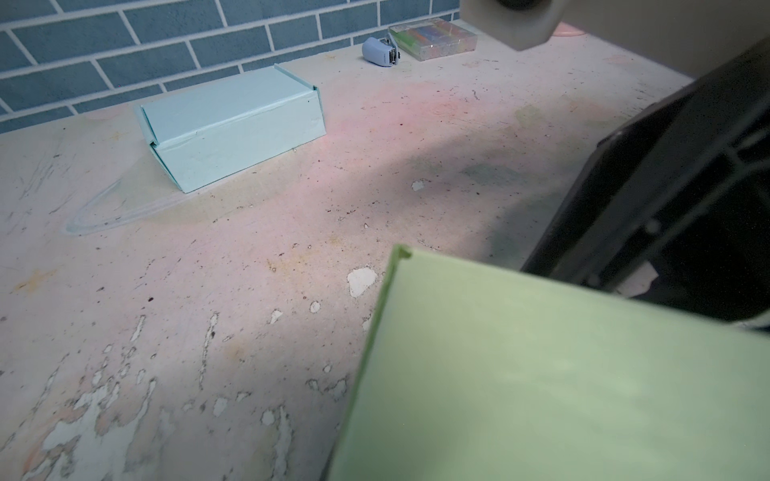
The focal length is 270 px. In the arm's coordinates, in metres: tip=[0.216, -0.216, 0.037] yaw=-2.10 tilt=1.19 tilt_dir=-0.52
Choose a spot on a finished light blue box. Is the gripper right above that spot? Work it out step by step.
Finished light blue box: at (217, 127)
Going straight down, the gripper lands at: (374, 440)
Error right in the picture ≈ -0.132 m
Error up in the picture ≈ 0.212 m
Picture right, in the arm's axes = (cos(yaw), sin(yaw)) = (cos(-2.10), sin(-2.10)) = (-0.505, -0.863)
Picture up, in the arm's axes = (-sin(yaw), cos(yaw)) = (0.863, -0.505)
Move = error right · picture right + error up · picture up = -0.132 · (-0.505, -0.863) + 0.212 · (0.863, -0.505) = (0.250, 0.007) m
New position = tip + move = (0.216, -0.216) + (0.250, 0.007) = (0.466, -0.209) m
Distance to move = √(0.250² + 0.007²) = 0.250 m
Lined up (within 0.02 m)? 0.250 ≥ 0.02, so no
